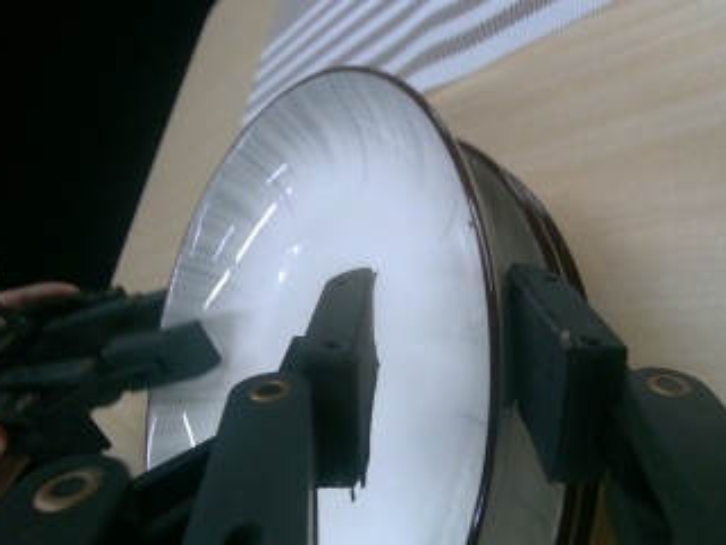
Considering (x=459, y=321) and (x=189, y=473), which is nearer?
(x=189, y=473)

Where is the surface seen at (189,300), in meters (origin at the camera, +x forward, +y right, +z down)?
(0.228, -0.078, 0.013)

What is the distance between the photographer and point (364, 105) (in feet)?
0.56

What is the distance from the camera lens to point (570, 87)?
16.8cm

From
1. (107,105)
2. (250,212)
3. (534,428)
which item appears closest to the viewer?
(534,428)

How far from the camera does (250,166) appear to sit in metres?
0.21

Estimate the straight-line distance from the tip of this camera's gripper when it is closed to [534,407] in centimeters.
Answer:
3.8

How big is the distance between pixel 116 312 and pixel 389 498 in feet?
0.54

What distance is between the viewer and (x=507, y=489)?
80 mm

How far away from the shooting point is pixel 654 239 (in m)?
0.13

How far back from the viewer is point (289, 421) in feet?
0.21

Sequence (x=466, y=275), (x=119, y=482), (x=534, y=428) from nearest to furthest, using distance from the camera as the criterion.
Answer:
(x=119, y=482) < (x=534, y=428) < (x=466, y=275)

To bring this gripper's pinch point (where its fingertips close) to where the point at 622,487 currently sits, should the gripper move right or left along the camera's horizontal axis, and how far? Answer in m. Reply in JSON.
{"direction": "right", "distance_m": 0.019}

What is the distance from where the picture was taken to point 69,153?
1182mm

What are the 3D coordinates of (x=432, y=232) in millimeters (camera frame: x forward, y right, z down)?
(169, 24, -14)

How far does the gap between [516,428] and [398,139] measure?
11.2 centimetres

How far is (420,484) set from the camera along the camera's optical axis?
0.476 feet

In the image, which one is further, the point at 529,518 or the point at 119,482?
the point at 529,518

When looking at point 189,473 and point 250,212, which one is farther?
point 250,212

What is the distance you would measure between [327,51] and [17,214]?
3.646ft

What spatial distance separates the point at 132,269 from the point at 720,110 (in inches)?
21.97

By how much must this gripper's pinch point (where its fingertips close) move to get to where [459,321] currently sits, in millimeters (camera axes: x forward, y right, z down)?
(45, 14, 9)

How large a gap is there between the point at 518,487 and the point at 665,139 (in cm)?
11.0

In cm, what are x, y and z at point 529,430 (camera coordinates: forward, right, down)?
(8.1, 2.8, 2.7)

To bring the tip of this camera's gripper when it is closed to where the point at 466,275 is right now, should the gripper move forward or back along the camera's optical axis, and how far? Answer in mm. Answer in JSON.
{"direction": "forward", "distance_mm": 44}

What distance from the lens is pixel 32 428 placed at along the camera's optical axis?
19.6 centimetres

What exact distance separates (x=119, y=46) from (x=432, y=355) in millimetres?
1324
